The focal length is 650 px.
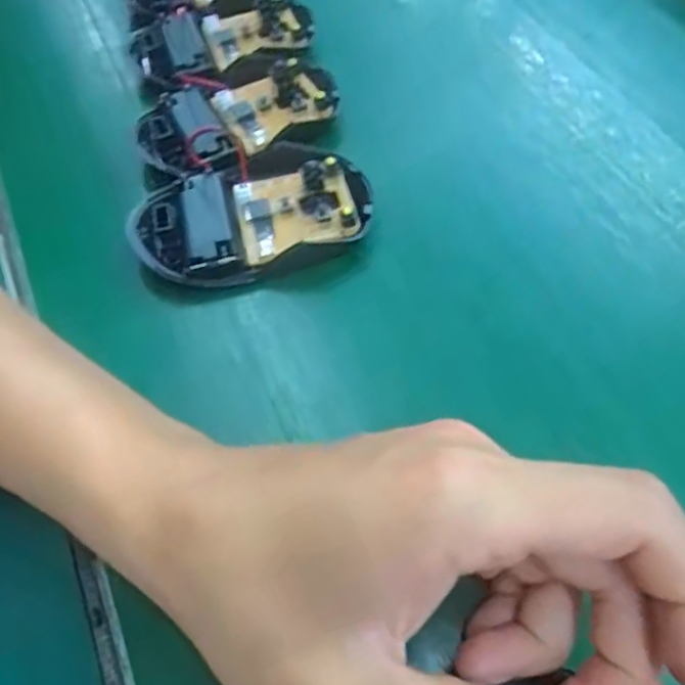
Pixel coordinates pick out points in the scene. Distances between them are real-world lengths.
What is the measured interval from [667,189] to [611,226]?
0.118ft

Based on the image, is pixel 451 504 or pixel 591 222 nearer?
pixel 451 504

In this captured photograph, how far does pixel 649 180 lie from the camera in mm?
280

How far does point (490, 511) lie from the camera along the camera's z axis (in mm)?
134

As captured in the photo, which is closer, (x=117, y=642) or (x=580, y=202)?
(x=117, y=642)

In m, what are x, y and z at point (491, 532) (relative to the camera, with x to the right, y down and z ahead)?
(0.030, 0.038, 0.133)

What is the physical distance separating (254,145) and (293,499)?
0.193 meters

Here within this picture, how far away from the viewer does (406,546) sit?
0.437 ft

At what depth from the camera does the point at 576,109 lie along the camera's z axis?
30.5cm

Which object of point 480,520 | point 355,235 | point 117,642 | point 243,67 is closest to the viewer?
point 480,520

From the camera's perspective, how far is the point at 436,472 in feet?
0.454

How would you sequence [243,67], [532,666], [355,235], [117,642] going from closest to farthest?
[532,666], [117,642], [355,235], [243,67]

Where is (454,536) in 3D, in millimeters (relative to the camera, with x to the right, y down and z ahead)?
(23, 39, 133)

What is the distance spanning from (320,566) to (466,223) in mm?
175

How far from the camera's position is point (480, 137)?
0.993ft

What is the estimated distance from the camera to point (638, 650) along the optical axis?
5.88 inches

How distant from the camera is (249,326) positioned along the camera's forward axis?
0.249 m

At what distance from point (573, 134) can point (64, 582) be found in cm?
31.8

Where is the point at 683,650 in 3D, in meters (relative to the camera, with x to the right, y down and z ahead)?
(0.071, 0.065, 0.137)

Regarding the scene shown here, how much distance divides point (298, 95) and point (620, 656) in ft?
0.860

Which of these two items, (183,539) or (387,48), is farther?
(387,48)

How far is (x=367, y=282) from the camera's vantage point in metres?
0.258
